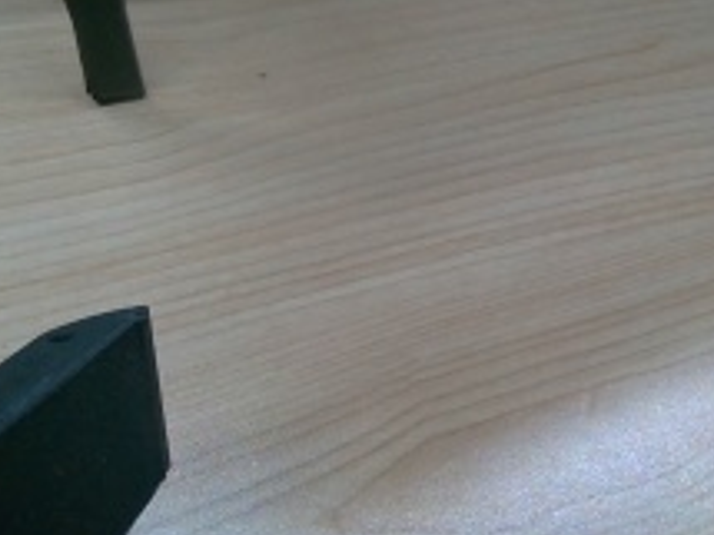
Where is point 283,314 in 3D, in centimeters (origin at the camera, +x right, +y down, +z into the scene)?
(-2.2, 1.5, 22.8)

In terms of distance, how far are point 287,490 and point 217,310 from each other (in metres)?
0.07

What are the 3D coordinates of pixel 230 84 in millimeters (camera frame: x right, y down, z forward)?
(-52, -77, 315)

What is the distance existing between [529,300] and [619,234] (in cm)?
4.7

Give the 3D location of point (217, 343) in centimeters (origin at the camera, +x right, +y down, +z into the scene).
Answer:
(-4.1, 2.3, 22.1)

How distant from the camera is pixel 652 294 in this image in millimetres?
227

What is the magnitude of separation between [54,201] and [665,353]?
8.25 inches

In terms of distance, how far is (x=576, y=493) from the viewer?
0.596ft

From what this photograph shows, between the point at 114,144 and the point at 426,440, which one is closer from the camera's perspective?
the point at 426,440

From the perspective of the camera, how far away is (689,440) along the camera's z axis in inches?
7.46

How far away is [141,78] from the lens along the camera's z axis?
30.1cm

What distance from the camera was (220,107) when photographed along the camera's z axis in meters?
0.30

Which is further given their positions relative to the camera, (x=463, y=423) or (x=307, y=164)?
(x=307, y=164)

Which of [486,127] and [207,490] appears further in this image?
[486,127]

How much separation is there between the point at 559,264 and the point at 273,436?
11.0 centimetres

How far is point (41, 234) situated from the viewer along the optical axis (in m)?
0.25

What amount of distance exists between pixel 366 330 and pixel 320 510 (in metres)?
0.06

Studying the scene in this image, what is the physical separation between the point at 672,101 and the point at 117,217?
0.23 metres

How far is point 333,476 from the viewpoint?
19.0 centimetres

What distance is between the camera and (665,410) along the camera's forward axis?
0.20m

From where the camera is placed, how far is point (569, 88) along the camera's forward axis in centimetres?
31.2
